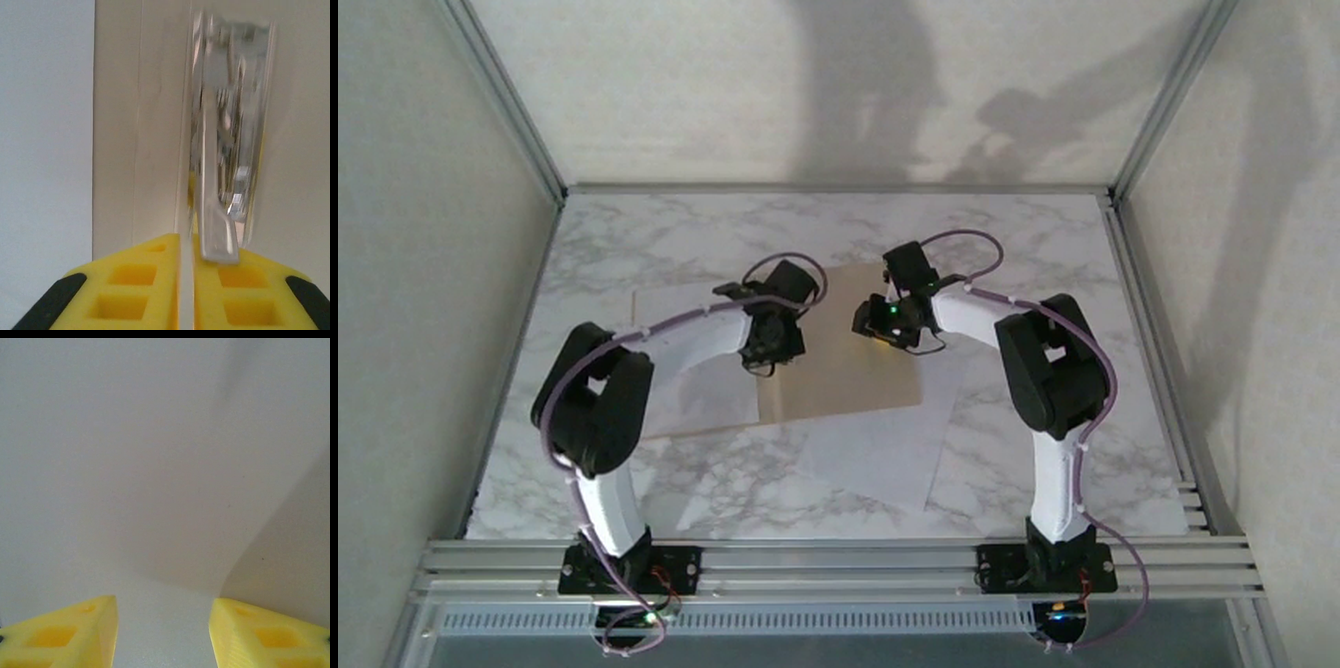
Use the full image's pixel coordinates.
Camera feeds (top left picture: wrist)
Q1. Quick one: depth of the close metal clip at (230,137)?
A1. It's roughly 11.6 cm from the lens.

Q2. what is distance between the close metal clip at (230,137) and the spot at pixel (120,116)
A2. They're about 4.9 cm apart.

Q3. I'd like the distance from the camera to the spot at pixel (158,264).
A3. It's about 6.9 cm away.

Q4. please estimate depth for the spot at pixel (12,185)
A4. Around 12.5 cm.

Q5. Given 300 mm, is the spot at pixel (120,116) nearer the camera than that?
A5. Yes.

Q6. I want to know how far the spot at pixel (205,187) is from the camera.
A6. Somewhere near 7.1 cm.

